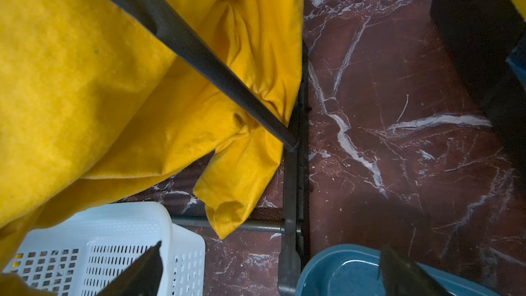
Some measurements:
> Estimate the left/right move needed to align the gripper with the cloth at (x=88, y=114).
Left 85 mm.
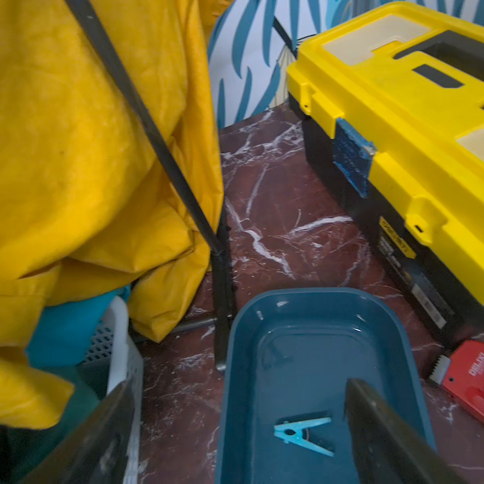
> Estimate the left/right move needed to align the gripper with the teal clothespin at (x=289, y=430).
Right 51 mm.
